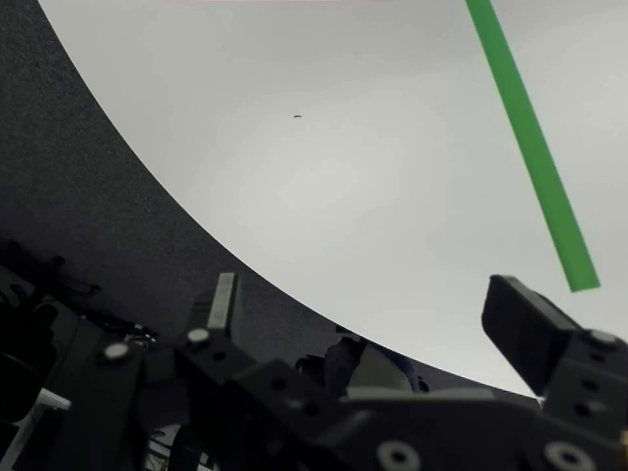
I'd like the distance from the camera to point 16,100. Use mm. 1640 millimetres from the camera.
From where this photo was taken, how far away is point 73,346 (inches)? 136.7 inches or so.
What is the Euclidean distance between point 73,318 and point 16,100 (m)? My estimate is 2.347 metres.
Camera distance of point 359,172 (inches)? Its depth is about 17.3 inches.
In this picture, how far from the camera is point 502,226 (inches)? Roughly 17.7 inches from the viewpoint.
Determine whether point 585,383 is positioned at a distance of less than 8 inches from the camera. Yep
